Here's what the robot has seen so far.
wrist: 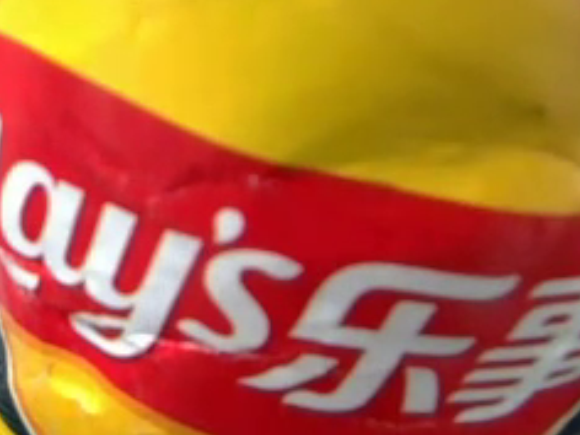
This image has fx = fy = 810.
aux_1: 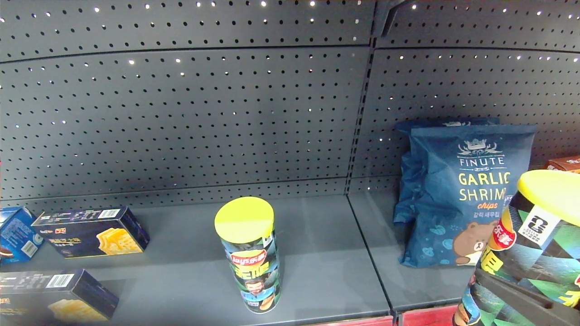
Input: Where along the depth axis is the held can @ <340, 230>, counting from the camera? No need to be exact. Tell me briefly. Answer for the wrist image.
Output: The depth is 5 centimeters.
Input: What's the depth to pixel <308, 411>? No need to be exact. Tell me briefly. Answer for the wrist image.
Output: Maybe 5 centimeters.
